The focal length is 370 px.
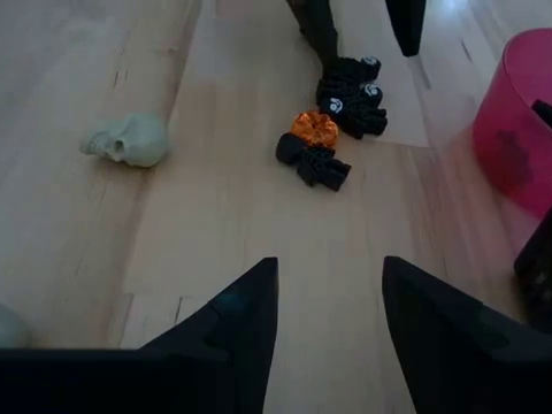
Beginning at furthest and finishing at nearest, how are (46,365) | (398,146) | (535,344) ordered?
(398,146) → (535,344) → (46,365)

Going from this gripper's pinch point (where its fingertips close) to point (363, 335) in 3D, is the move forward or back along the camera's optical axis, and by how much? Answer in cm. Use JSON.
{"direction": "forward", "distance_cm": 2.7}

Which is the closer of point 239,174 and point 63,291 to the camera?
point 63,291

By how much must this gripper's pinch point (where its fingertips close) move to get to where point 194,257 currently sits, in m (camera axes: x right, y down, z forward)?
(-0.047, 0.000, 0.036)

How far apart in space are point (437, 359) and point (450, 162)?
0.480 ft

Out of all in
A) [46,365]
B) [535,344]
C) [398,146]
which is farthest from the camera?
[398,146]

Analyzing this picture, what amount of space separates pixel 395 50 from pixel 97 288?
22.9 centimetres

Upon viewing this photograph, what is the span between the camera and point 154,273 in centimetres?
13.9

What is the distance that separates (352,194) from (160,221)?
0.279 ft

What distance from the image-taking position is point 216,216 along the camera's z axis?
156 mm

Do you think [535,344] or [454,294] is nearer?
[535,344]

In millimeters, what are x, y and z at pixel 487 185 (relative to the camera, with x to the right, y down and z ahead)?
(109, -11, 188)

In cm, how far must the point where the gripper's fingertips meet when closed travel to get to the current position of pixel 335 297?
3.8

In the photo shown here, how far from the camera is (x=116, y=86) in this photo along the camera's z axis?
192 mm

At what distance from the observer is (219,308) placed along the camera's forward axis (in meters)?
0.07

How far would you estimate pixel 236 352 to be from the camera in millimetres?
62

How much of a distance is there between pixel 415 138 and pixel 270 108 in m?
0.08

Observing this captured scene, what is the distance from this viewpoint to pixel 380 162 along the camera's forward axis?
18.6 cm

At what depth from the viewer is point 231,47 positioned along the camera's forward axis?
225 millimetres

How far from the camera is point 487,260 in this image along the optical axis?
0.16 meters

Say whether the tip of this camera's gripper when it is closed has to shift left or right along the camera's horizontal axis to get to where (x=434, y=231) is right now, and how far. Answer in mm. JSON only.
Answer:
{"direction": "right", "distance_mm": 56}

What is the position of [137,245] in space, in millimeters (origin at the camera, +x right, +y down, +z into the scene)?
(-52, 15, 144)

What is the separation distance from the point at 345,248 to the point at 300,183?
3.8 cm

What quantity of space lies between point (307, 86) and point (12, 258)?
16.1 cm

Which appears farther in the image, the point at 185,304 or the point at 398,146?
the point at 398,146

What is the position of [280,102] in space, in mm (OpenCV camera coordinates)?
(2, -56, 202)

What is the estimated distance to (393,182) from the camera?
18.0 cm
